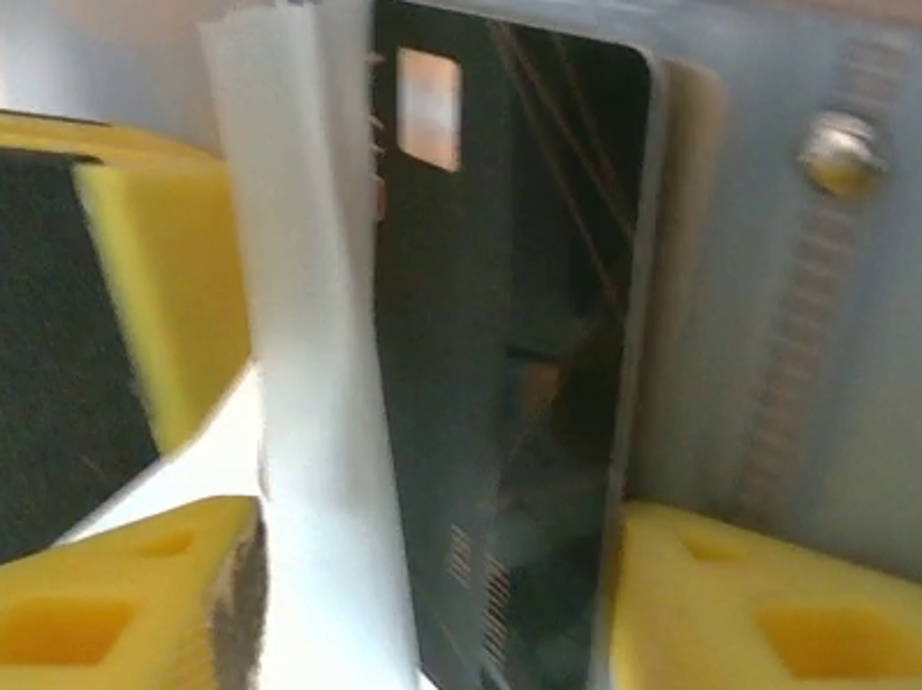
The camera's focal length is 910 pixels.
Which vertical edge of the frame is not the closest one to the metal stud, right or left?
left
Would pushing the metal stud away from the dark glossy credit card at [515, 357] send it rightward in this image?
yes
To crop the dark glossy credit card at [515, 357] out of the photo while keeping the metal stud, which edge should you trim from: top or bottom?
bottom
